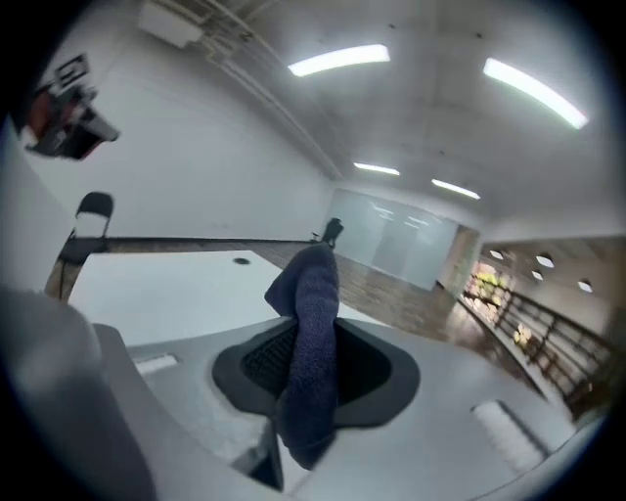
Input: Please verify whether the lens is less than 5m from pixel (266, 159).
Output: yep
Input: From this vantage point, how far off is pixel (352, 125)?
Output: 3.02m
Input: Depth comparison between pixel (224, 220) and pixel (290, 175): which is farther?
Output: pixel (290, 175)
